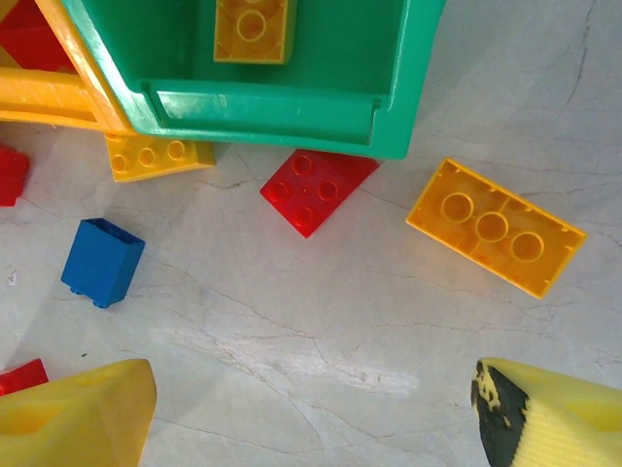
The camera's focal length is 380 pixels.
If you stood behind the camera looking the way it points, which hand would be on the side of the orange lego seen at (463, 209): right or left?
Options: left | right
right
Which direction, right or left from the camera's perspective, does the orange lego seen at (463, 209) travel if someone pushes it directly away from the red lego seen at (314, 180)?
Options: right | left
right
